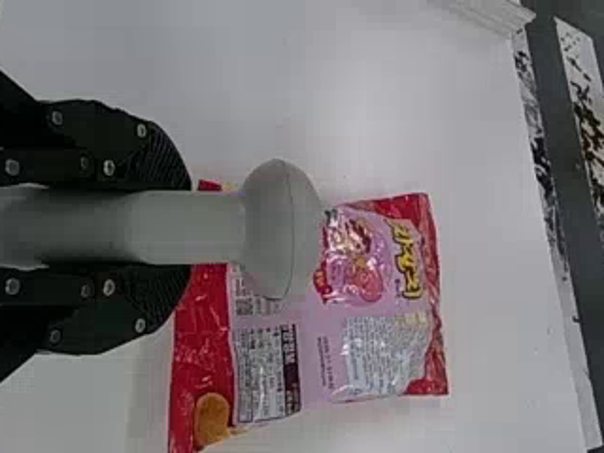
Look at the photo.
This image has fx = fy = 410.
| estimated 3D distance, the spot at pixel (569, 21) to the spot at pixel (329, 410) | 299.8 centimeters |
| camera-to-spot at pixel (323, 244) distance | 29.0 centimeters |
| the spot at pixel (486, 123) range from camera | 52.1 centimeters |
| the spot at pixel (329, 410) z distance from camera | 32.9 centimeters |
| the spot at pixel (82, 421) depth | 24.7 centimeters |
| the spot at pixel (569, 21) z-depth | 242.1 centimeters |
